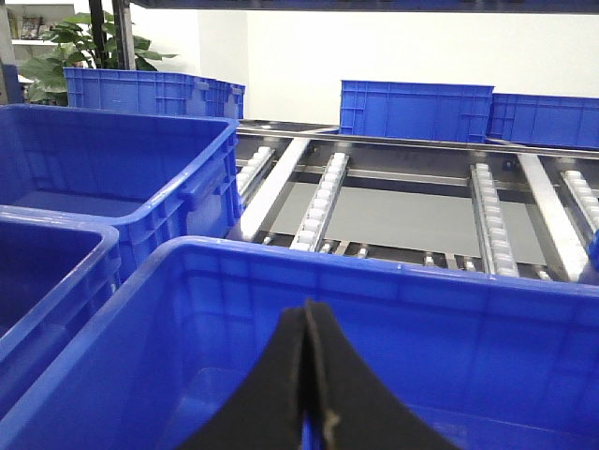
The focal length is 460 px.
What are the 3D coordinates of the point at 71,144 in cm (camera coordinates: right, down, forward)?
(-39.0, -12.0, 80.5)

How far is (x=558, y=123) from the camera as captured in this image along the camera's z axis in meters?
1.603

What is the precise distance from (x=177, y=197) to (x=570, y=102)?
60.79 inches

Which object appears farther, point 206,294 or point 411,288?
point 206,294

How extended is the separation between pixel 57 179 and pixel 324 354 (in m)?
0.880

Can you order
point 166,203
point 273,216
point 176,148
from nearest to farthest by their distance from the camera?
point 166,203
point 176,148
point 273,216

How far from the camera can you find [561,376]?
39.5 centimetres

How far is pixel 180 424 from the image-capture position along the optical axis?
1.452 ft

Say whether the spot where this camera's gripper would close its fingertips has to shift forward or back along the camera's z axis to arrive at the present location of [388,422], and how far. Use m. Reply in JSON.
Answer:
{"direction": "back", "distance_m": 0.049}

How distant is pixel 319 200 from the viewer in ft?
2.846

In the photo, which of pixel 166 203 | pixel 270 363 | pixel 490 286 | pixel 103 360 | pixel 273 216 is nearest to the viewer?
pixel 270 363

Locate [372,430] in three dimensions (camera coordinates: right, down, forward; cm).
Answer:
(1.1, 3.0, 6.5)

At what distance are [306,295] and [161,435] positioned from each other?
0.188 meters

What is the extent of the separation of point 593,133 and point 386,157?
98.0cm

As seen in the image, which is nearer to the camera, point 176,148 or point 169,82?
point 176,148

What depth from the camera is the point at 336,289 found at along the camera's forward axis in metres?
0.405

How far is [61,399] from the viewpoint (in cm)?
29.4

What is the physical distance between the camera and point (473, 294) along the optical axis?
376mm

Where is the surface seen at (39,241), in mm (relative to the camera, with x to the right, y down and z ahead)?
(-254, 27, 460)

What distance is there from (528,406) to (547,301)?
0.391 feet

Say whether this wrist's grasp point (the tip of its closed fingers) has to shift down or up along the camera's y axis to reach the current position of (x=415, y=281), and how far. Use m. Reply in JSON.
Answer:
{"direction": "down", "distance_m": 0.024}

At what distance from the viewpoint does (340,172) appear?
97.6 centimetres

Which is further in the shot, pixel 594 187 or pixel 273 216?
pixel 594 187

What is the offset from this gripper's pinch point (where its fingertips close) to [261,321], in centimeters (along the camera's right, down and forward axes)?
(-3.7, 7.1, 32.9)

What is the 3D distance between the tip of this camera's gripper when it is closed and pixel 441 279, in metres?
0.285

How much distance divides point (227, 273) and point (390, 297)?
14.9 centimetres

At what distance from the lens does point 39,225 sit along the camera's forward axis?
0.453 meters
